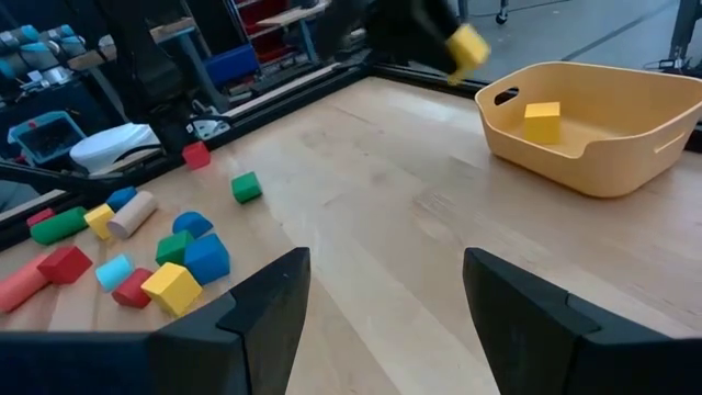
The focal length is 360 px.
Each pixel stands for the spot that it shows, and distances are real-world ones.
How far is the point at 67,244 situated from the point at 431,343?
1.633 ft

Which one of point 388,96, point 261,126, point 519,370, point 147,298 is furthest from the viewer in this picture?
point 261,126

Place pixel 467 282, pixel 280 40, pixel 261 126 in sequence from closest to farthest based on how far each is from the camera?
pixel 467 282, pixel 261 126, pixel 280 40

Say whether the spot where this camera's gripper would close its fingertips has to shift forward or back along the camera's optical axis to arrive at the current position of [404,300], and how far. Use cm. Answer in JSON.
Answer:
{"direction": "forward", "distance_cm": 14.1}

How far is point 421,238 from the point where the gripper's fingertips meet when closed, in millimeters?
191

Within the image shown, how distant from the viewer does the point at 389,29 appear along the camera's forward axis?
0.263 m

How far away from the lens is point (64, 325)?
13.13 inches

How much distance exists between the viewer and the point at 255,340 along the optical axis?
65mm

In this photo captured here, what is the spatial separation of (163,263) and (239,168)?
208mm

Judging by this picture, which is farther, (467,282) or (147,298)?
(147,298)

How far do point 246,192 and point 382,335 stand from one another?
250 millimetres

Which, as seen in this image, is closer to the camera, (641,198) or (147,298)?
(641,198)

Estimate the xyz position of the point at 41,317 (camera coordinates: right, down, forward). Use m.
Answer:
(-0.311, 0.118, 0.354)

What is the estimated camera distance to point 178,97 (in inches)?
21.51

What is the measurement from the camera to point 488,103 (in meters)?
0.351

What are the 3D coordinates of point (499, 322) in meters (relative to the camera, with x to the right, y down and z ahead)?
(0.035, 0.029, 0.084)

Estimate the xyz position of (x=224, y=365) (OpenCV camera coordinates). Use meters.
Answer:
(-0.019, 0.025, 0.053)

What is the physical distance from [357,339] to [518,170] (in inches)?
8.40

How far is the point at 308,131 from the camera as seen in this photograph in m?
0.552

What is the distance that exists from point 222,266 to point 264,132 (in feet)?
1.089

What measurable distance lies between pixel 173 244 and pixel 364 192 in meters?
0.192

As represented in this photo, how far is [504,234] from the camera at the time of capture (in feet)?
0.896

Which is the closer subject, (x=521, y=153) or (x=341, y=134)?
(x=521, y=153)

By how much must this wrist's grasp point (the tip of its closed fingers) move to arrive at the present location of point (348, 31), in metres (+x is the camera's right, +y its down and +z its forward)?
(-0.013, -0.127, 0.121)

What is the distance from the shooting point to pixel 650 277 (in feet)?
0.699

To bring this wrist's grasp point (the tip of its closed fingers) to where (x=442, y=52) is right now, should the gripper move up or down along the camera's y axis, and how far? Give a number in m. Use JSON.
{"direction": "up", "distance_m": 0.132}

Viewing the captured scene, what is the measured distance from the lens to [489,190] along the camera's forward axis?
0.318 meters
